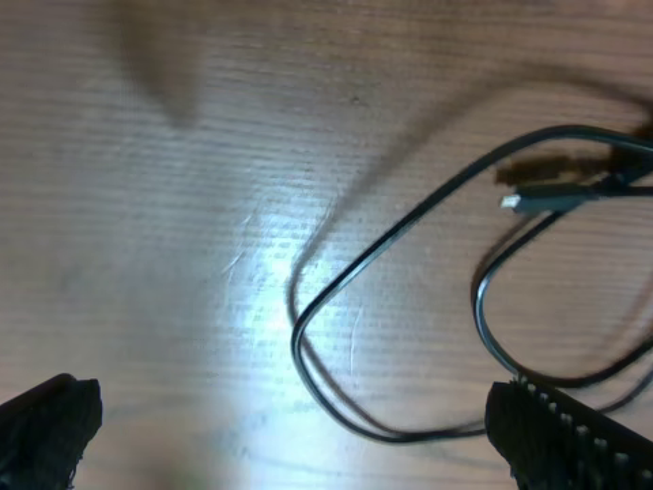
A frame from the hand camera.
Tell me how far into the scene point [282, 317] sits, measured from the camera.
The depth is 7.6 inches.

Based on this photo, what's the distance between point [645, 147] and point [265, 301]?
Roughly 6.1 inches in a straight line.

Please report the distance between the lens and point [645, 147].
Its depth is about 6.6 inches.

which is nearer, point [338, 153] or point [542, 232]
Point [338, 153] is nearer.

